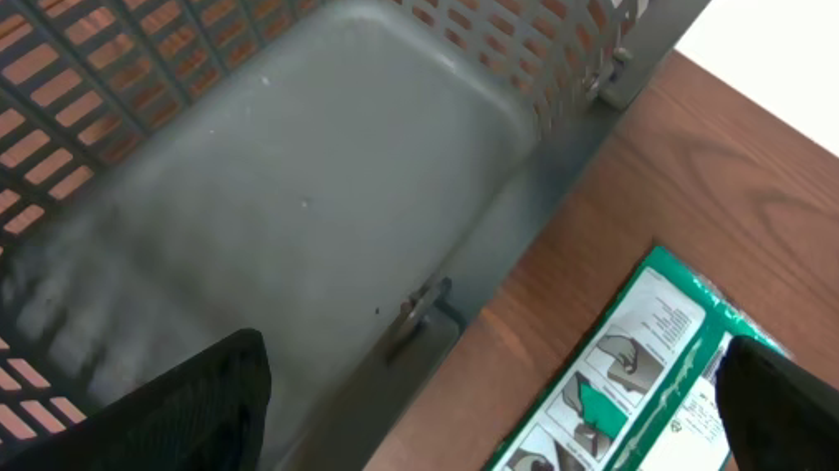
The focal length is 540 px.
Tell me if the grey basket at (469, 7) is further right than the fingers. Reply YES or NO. NO.
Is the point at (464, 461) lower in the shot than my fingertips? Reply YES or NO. YES.
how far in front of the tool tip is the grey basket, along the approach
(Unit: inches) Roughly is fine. Around 15 inches.
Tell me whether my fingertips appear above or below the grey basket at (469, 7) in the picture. Below.
